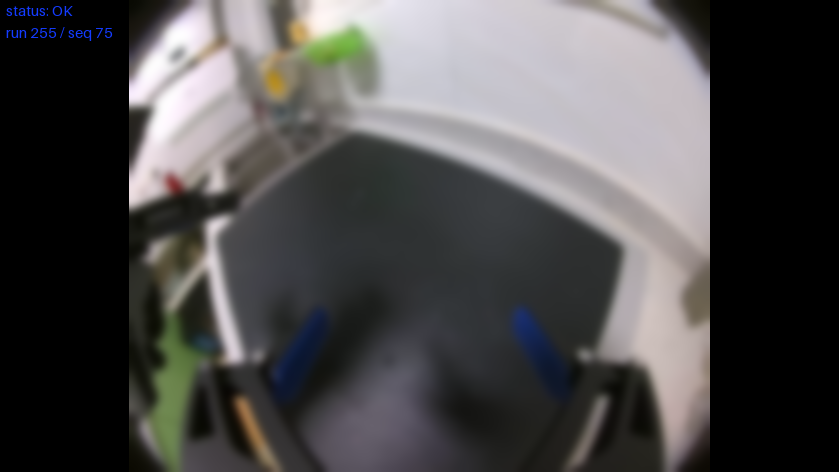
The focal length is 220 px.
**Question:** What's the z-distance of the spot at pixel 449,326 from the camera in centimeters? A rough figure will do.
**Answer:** roughly 21 cm

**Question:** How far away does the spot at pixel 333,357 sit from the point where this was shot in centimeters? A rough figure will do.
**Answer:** roughly 20 cm

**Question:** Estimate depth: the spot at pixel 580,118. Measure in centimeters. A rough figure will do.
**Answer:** roughly 21 cm

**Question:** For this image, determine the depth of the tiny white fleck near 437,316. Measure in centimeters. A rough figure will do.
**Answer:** roughly 22 cm

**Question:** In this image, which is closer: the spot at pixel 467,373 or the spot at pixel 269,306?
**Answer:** the spot at pixel 467,373

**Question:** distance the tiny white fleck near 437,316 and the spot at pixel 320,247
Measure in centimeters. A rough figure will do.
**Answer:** roughly 19 cm

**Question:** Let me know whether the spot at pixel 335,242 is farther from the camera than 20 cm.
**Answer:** yes

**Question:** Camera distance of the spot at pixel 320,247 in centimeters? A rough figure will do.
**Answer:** roughly 29 cm

